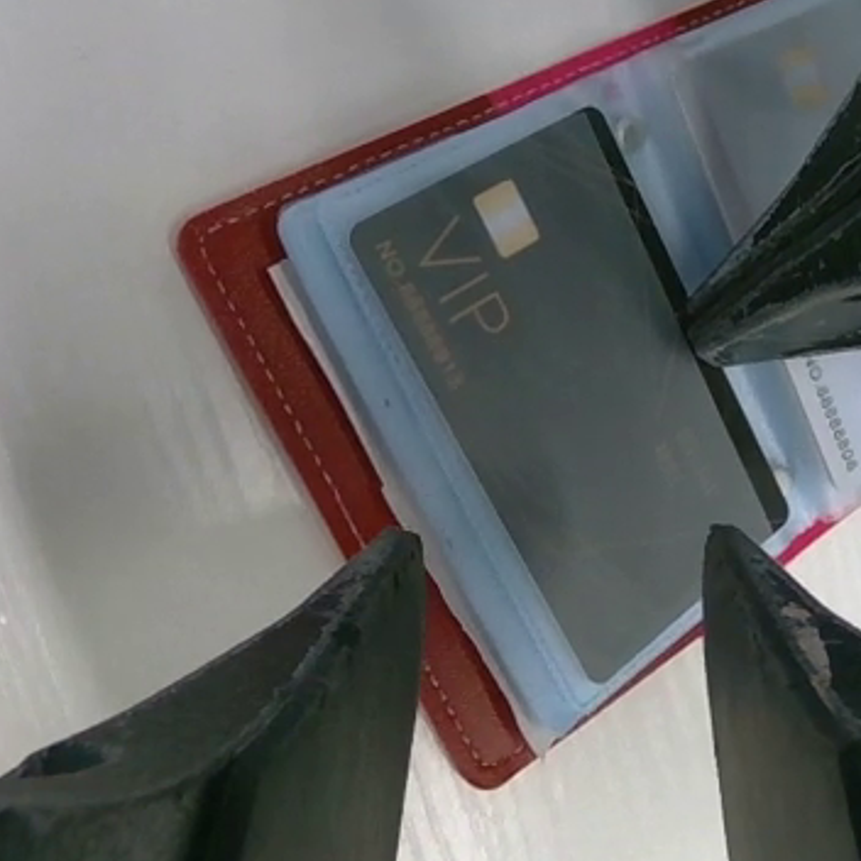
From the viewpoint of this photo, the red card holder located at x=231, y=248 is 16 centimeters away.
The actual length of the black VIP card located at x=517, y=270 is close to 9 centimeters.
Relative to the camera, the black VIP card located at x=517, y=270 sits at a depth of 18 centimeters.
